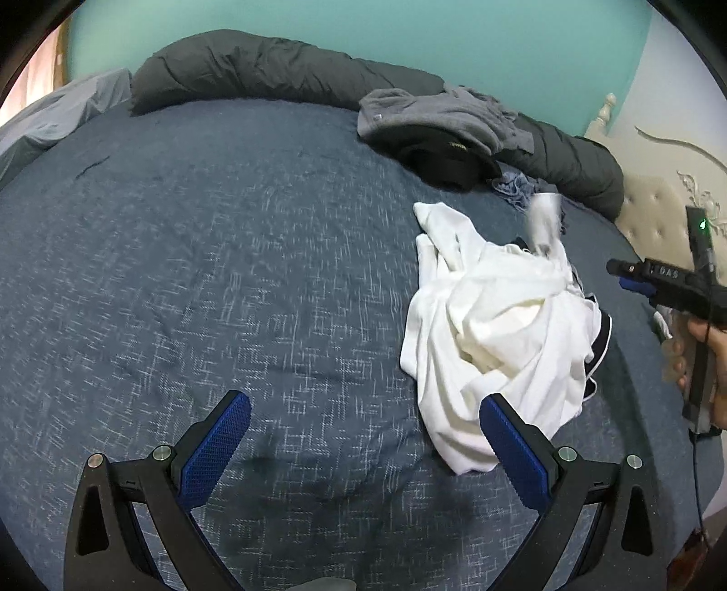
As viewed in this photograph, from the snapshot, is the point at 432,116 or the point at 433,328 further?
the point at 432,116

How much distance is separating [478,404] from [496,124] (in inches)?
25.70

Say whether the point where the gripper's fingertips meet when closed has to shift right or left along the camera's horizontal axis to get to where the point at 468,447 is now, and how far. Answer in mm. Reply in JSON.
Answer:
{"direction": "right", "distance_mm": 63}

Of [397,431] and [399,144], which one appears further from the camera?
[399,144]

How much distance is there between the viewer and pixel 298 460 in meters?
0.146

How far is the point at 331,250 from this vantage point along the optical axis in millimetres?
259

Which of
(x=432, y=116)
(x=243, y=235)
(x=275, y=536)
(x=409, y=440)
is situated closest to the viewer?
(x=275, y=536)

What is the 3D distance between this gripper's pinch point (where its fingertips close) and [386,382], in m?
0.067

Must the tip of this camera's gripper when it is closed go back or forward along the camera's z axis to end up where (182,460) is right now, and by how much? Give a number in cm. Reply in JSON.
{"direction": "back", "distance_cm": 7.2}

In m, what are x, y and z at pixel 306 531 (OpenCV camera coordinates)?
(-0.032, 0.127, 0.120)

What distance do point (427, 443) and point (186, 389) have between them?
0.164 m

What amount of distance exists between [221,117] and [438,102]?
46.6 cm

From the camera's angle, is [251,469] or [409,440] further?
[409,440]

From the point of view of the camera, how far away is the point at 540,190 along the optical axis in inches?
19.39

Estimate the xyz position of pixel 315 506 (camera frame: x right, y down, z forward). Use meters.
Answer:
(-0.028, 0.114, 0.131)

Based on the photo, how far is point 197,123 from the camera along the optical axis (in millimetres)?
390

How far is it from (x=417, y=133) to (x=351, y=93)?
1.110ft

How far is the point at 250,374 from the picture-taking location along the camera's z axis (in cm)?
16.9

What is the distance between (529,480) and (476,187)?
568 mm

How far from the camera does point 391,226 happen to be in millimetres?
313

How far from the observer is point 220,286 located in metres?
0.200

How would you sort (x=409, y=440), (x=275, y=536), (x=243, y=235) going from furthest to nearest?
(x=243, y=235), (x=409, y=440), (x=275, y=536)

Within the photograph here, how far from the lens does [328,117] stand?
0.539 m

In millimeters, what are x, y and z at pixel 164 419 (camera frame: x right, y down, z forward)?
(-124, 68, 131)

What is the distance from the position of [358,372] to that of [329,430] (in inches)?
1.84

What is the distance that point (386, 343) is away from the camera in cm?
21.3

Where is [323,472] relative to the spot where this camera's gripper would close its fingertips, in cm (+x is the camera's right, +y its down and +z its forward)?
(-2.4, 6.2, 1.5)
